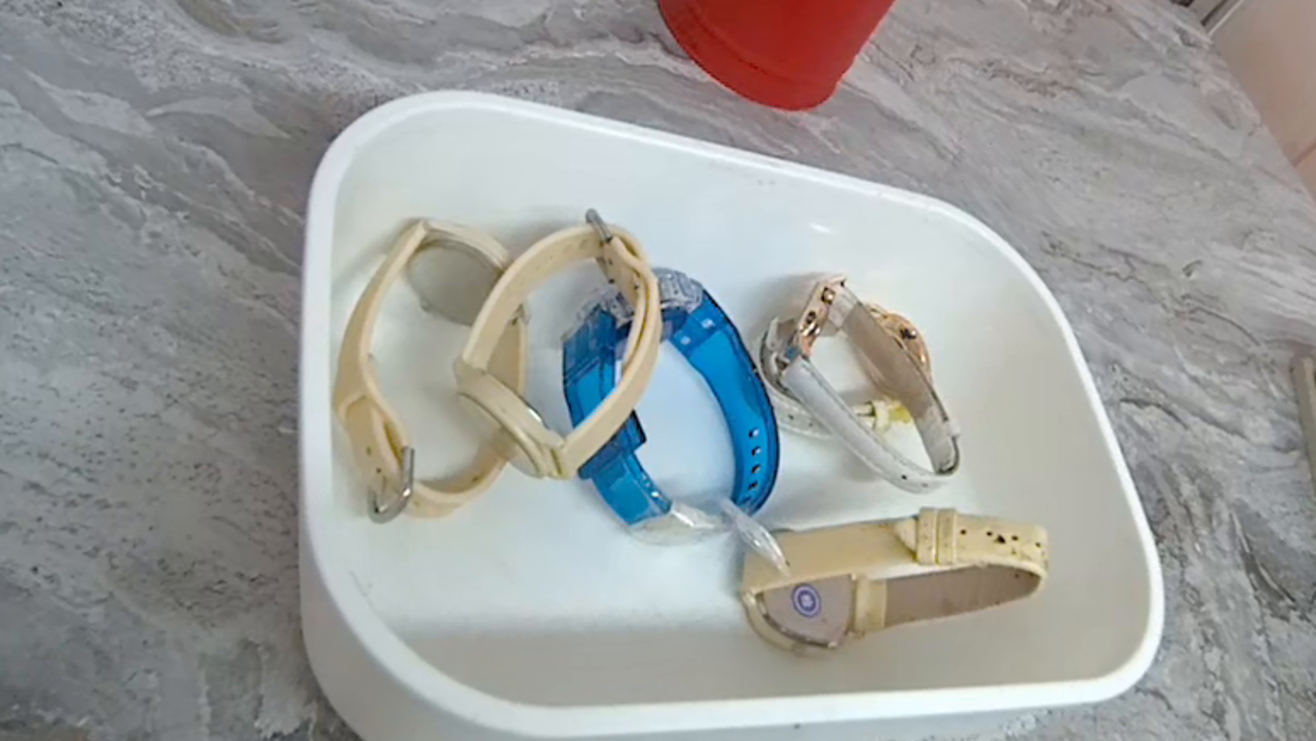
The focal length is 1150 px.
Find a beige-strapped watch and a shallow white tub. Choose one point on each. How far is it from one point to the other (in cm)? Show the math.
Beige-strapped watch: at (928, 566), depth: about 31.3 cm
Shallow white tub: at (521, 637), depth: about 29.3 cm
Offset across the image: about 10.7 cm
Depth offset = 31.3 - 29.3 = 2.0 cm
Straight-line distance = sqrt(offset across the image^2 + depth offset^2) = sqrt(10.7^2 + 2.0^2) = 10.9 cm
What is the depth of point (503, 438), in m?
0.306
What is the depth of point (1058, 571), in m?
0.361
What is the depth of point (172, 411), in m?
0.285
